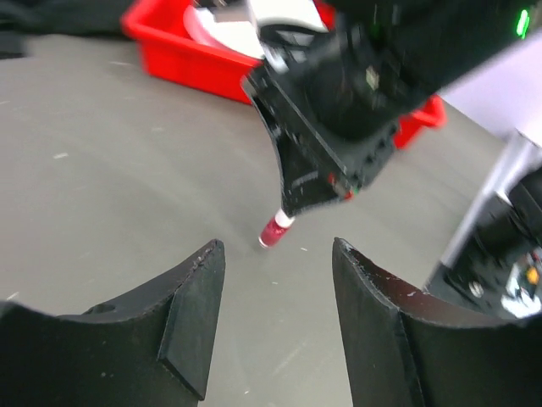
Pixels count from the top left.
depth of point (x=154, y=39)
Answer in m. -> Around 0.405 m.
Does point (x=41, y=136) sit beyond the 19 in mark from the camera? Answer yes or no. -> No
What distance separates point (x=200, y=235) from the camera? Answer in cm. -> 36.1 cm.
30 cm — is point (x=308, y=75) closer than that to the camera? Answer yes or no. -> Yes
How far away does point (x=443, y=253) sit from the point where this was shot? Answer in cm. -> Around 42.7 cm.
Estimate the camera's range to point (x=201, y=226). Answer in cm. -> Estimated at 36.7 cm.
